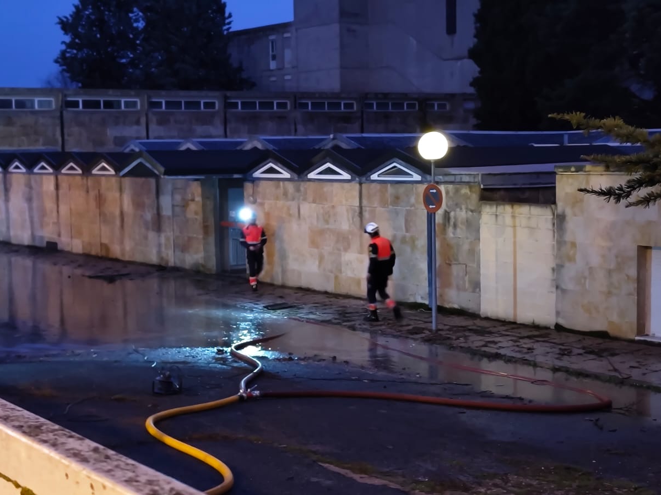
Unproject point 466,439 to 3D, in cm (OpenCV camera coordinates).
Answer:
(130, 184, 887)

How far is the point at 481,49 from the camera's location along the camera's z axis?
151 feet

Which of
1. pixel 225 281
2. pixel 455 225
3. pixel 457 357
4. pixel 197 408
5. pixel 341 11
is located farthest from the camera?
pixel 341 11

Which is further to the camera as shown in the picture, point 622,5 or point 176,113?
point 176,113

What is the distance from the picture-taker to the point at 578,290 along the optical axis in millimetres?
14145

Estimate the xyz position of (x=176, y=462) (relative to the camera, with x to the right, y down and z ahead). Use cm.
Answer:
(-130, 182, 778)

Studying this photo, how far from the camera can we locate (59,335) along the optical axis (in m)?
15.0

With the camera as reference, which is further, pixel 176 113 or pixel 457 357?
pixel 176 113

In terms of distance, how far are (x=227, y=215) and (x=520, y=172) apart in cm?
788

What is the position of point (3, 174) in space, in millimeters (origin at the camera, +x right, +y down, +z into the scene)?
(-10941, -2439, 30705)

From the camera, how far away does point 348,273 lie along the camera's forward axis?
1831cm

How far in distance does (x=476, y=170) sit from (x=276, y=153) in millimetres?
4964

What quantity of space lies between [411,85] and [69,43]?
2252cm

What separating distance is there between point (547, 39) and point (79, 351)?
104ft

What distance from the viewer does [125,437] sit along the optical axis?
8595 millimetres

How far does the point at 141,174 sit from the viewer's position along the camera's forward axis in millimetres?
23885

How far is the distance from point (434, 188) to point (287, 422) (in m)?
6.24

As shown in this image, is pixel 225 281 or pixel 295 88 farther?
pixel 295 88

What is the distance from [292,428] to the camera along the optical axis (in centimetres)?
922

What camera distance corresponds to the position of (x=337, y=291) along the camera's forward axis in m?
18.7

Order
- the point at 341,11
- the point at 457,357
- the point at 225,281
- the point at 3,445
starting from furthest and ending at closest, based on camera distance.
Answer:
1. the point at 341,11
2. the point at 225,281
3. the point at 457,357
4. the point at 3,445

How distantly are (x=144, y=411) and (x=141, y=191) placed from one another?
14997mm

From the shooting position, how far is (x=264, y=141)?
28.4 metres
